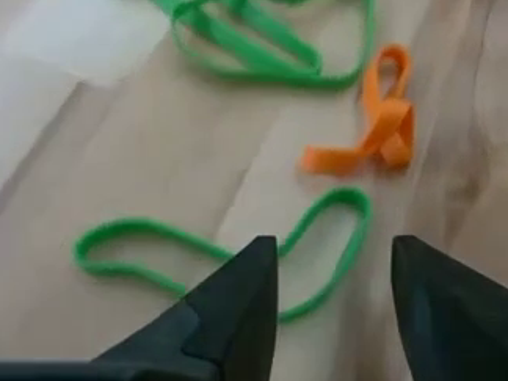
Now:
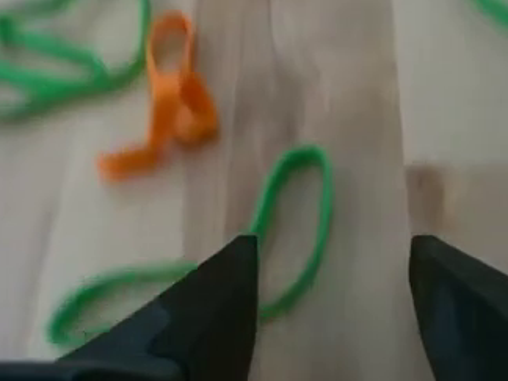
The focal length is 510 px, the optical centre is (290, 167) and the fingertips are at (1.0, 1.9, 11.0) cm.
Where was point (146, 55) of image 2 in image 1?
[366, 73]
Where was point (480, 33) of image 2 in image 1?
out of view
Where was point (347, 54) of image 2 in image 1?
out of view
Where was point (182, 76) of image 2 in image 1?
[407, 106]
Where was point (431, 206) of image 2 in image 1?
out of view
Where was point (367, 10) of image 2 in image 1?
out of view
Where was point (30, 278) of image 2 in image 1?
[214, 221]
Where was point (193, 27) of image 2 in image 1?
[405, 64]
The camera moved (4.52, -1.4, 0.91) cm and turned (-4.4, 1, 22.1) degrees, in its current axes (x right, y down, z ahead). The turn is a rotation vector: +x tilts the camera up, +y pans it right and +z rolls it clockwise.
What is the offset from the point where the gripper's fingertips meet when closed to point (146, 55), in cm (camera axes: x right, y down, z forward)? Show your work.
In image 1: (366, 73)
Lens distortion: small
Without the rotation = (366, 73) rotated by (4.4, -1, -22.1) degrees = (309, 12)
Disparity in x = 309 - 146 = 163 px
Pixels from centre = 309 - 290 = 19 px
Depth = (focal length * move right - pixels from centre * move ahead) / disparity = (510 * 4.52 - 19 * 0.91) / 163 = (2305.2 - 17.29) / 163 = 2287.91 / 163 = 14.0 cm
Right of the camera = (x - centre x) * depth / focal length = (146 - 290) * 14.0 / 510 = -4.0 cm
Down from the camera = (y - centre y) * depth / focal length = (55 - 167) * 14.0 / 510 = -3.1 cm
Offset = (right, down, depth) - fingertips = (-4.0, -3.1, 14.0) - (1.0, 1.9, 11.0) = (-5.0, -5.0, 3.0) cm
Would closing now pinch that exact spot? no
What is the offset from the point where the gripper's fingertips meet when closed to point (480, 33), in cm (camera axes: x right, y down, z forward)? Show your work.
In image 1: out of view, so can't triangulate
Estimated depth ~ 14.2 cm
Right of the camera = (x - centre x) * depth / focal length = (480 - 290) * 14.2 / 510 = 5.3 cm
Down from the camera = (y - centre y) * depth / focal length = (33 - 167) * 14.2 / 510 = -3.7 cm
Offset = (right, down, depth) - fingertips = (5.3, -3.7, 14.2) - (1.0, 1.9, 11.0) = (4.3, -5.6, 3.2) cm
Would closing now pinch that exact spot? no
